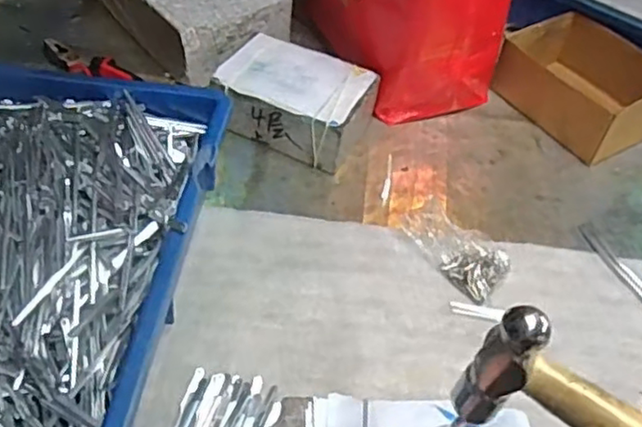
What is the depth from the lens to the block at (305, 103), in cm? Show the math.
Opposite edges: (215, 70), (367, 128)
True span across the line of sight ~ 17.0 cm
Span in the image = sqrt((367 - 215)**2 + (128 - 70)**2) = 163 px
Focal length ~ 650 px
Distance from the camera = focal length * true span / span in the image = 650 * 17.0 / 163 = 67.8 cm
